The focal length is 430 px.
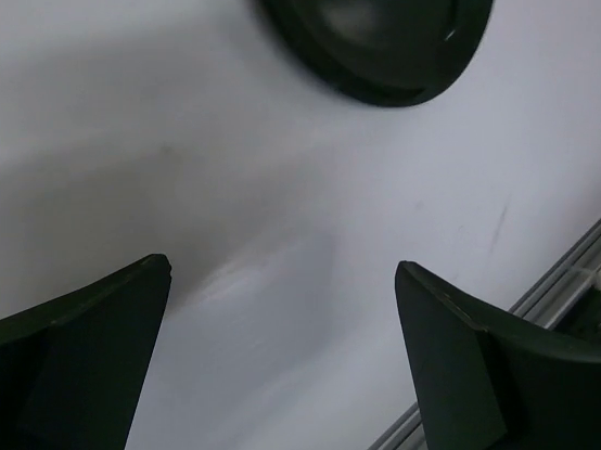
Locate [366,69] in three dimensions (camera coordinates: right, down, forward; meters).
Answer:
(0.027, -0.065, 0.178)

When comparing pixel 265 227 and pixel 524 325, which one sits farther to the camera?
pixel 265 227

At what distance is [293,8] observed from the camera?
0.496 feet

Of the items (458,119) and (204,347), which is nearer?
(204,347)

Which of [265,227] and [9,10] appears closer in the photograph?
[9,10]

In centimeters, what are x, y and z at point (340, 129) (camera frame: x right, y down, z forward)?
(1.8, -4.3, 19.1)

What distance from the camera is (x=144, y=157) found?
0.143 meters

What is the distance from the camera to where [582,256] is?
1.242ft

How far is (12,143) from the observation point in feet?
0.395

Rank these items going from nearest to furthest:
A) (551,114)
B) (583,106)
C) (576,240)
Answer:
(551,114), (583,106), (576,240)

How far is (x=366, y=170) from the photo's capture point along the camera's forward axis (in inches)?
8.04

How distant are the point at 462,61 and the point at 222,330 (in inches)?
6.69

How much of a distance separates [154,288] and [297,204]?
7.1cm

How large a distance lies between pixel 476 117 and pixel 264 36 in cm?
14.7

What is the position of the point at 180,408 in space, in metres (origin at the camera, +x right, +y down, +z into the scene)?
(-0.047, 0.072, 0.167)

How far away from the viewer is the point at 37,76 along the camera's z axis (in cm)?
12.1

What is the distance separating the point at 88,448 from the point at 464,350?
0.284ft

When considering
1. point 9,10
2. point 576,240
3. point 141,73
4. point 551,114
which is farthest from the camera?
point 576,240

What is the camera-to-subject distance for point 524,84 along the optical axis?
275 mm

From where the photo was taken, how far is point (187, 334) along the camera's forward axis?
6.42 inches

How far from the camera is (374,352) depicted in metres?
0.230

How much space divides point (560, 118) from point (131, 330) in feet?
1.068

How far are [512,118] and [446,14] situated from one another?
98 mm
